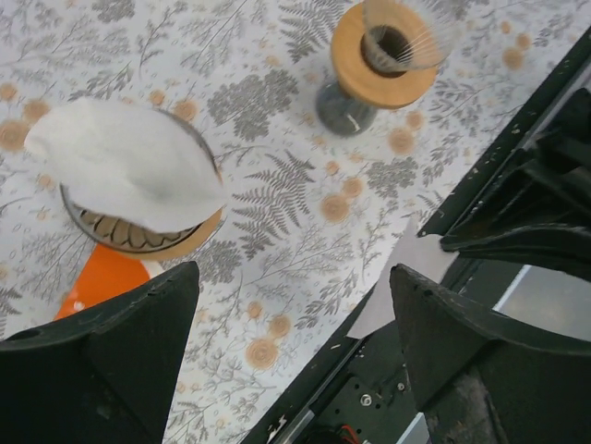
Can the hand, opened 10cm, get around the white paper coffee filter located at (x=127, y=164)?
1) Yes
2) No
1
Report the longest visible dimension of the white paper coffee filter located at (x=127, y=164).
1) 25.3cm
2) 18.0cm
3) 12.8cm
3
